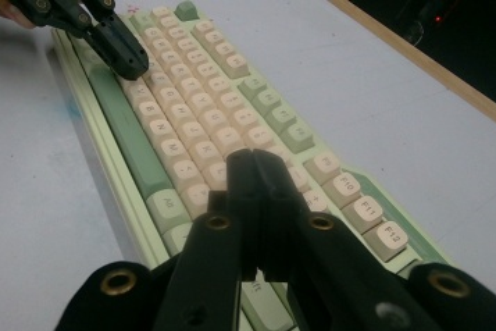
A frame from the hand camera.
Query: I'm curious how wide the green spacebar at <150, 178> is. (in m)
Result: about 0.017 meters
